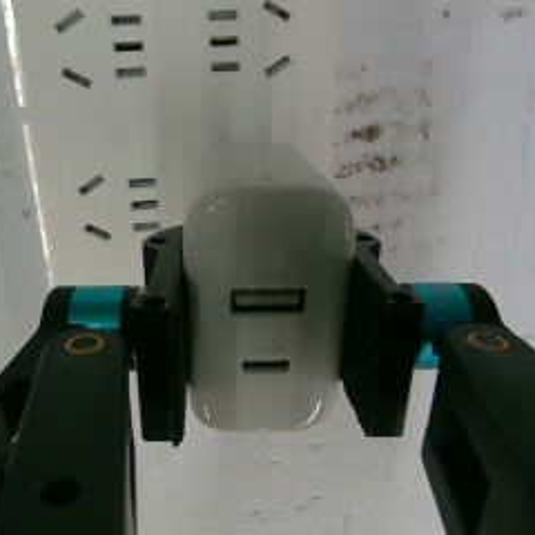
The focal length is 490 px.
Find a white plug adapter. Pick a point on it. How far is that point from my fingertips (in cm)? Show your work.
Where the fingertips would meet: at (247, 295), depth ≈ 11.2 cm
White plug adapter: at (270, 232), depth ≈ 8.9 cm
Forward = object depth - fingertip depth = 8.9 - 11.2 = -2.3 cm
Right of the fingertips ≈ 0.2 cm
Down from the fingertips ≈ -1.3 cm
Straight-line distance = √(forward² + right² + down²) = √((-2.3)² + 0.2² + (-1.3)²) = 2.6 cm
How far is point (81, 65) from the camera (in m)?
0.128
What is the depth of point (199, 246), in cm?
9.0
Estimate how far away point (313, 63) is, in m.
0.133
